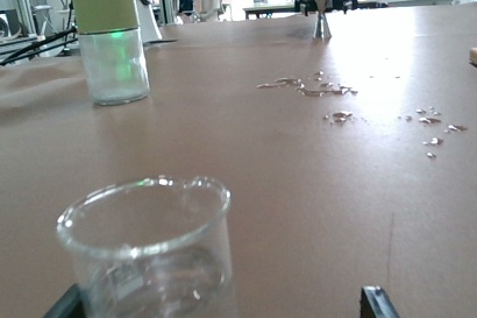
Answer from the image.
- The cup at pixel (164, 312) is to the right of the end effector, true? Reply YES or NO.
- NO.
